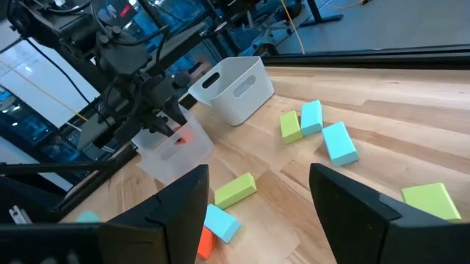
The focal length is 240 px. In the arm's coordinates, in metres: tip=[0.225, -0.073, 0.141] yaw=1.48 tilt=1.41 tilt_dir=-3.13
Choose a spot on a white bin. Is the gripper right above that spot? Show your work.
White bin: at (231, 86)
Going straight down, the gripper lands: below the picture
Error right in the picture ≈ -0.071 m
Error up in the picture ≈ 0.350 m
Picture right, in the arm's axes = (cos(yaw), sin(yaw)) = (cos(1.48), sin(1.48)) = (0.091, 0.996)
Picture up, in the arm's axes = (-sin(yaw), cos(yaw)) = (-0.996, 0.091)
Move = error right · picture right + error up · picture up = -0.071 · (0.091, 0.996) + 0.350 · (-0.996, 0.091) = (-0.355, -0.039) m
Target = tip + move = (0.225, -0.073) + (-0.355, -0.039) = (-0.130, -0.112) m
Length of the move = √((-0.355)² + (-0.039)²) = 0.357 m
Lined up (within 0.02 m)? 0.357 ≥ 0.02, so no
